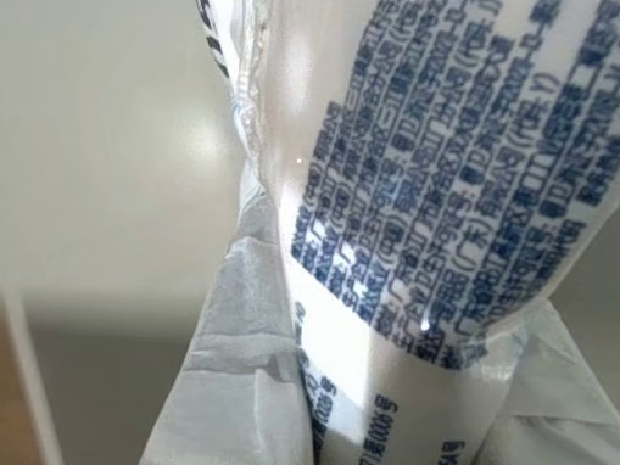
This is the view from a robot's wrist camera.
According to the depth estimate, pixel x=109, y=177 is 28.9 centimeters from the camera.
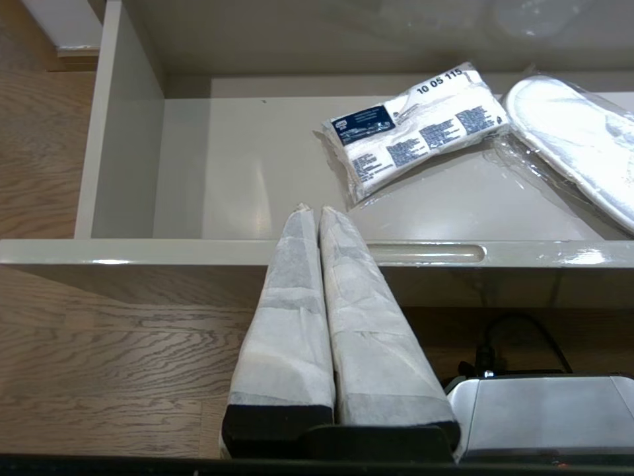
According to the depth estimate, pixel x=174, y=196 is 53.0 centimeters from the camera.
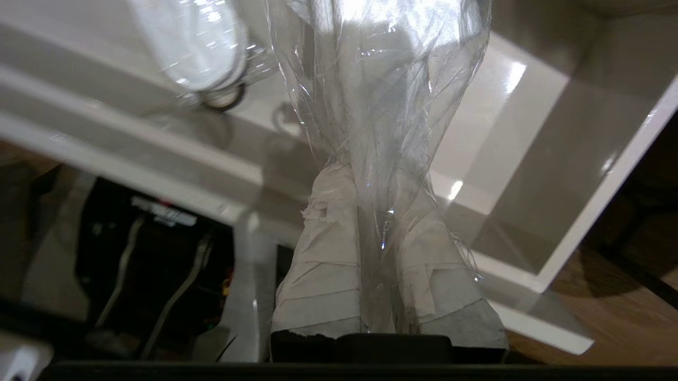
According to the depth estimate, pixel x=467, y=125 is 43.8 centimeters from the camera.
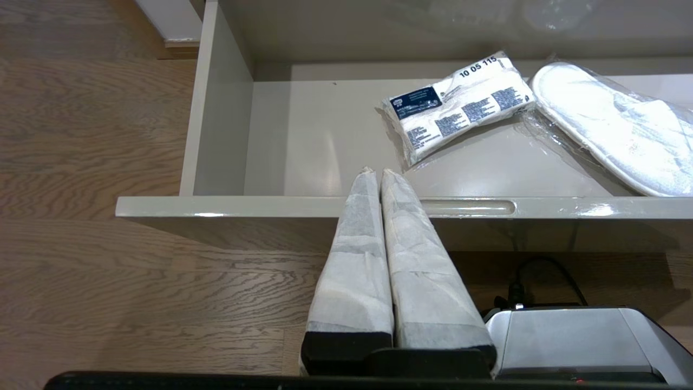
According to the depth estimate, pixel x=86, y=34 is 113.4 centimeters from the camera.
